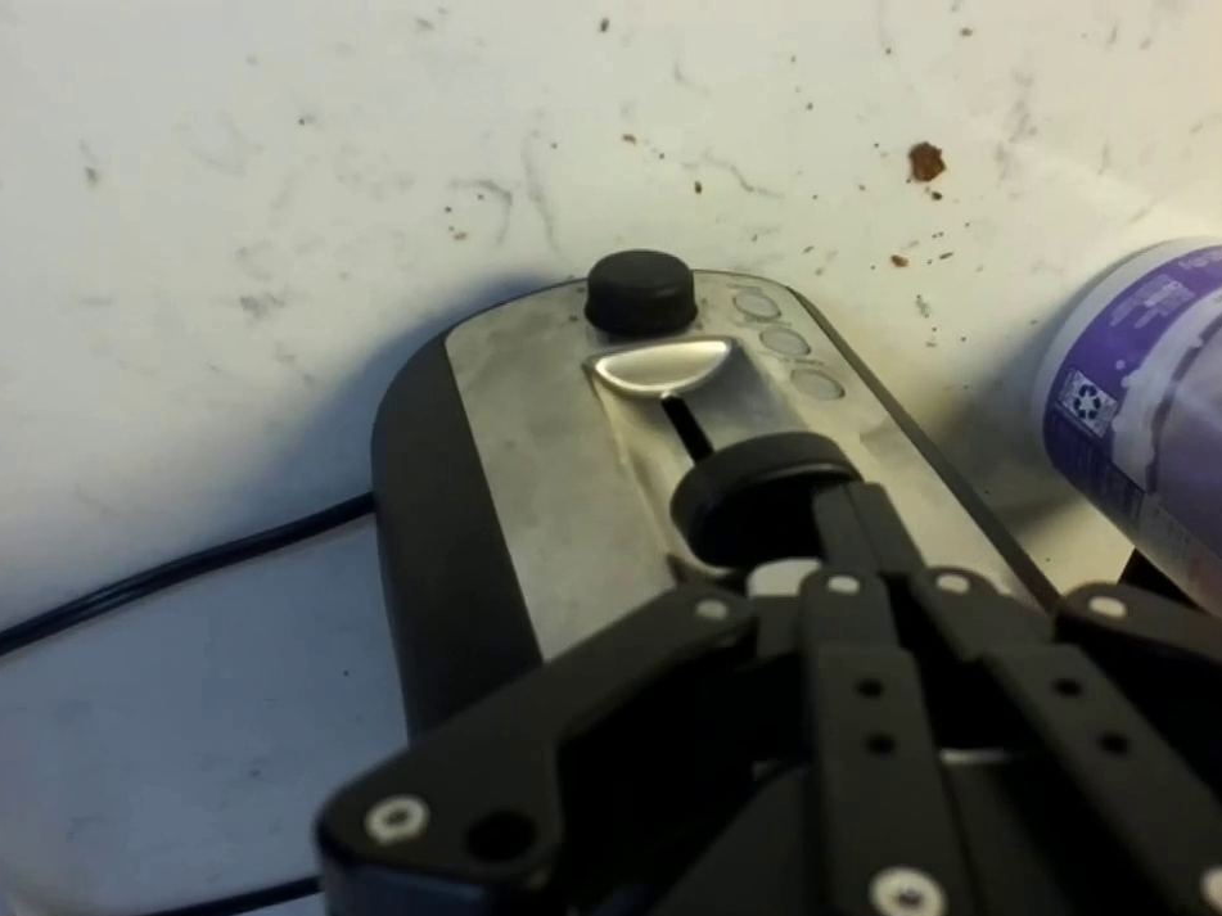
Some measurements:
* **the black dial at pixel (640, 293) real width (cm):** 2.7
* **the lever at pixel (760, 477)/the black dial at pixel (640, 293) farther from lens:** black dial
